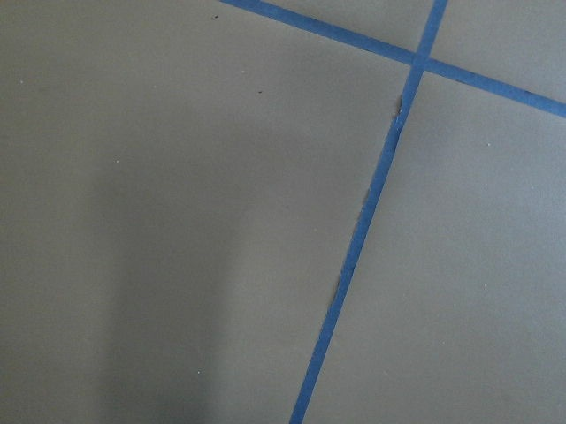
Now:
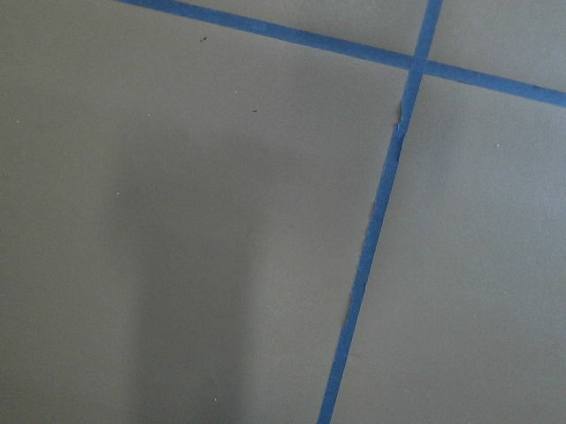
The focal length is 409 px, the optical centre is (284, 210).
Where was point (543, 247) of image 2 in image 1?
[523, 245]
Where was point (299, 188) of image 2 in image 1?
[297, 170]
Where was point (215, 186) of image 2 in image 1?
[215, 162]
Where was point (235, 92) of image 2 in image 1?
[243, 72]
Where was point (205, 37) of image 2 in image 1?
[217, 16]
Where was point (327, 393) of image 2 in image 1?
[309, 372]
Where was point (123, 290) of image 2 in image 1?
[115, 258]
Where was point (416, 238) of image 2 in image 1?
[406, 227]
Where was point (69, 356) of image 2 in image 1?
[55, 321]
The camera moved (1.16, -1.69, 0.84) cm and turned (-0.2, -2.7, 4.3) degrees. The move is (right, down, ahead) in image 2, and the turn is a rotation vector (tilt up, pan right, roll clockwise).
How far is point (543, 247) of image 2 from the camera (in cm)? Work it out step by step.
Match in image 1: (523, 245)
Lens distortion: small
With the camera's turn undone = (523, 245) rotated by (0.2, 2.7, -4.3) degrees = (552, 225)
Shift in y = 225 - 247 = -22 px
Pixels from centre = 225 - 210 = 15 px
Depth = (focal length * move down - pixels from centre * move ahead) / shift = (409 * (-1.69) - 15 * 0.84) / (-22) = (-691.21 - 12.6) / (-22) = -703.81 / (-22) = 32.0 cm
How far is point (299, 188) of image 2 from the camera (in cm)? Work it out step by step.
Match in image 1: (297, 170)
Lens distortion: small
With the camera's turn undone = (297, 170) rotated by (0.2, 2.7, -4.3) degrees = (313, 167)
Shift in y = 167 - 188 = -21 px
Pixels from centre = 167 - 210 = -43 px
Depth = (focal length * move down - pixels from centre * move ahead) / shift = (409 * (-1.69) - (-43) * 0.84) / (-21) = (-691.21 - (-36.12)) / (-21) = -655.09 / (-21) = 31.2 cm
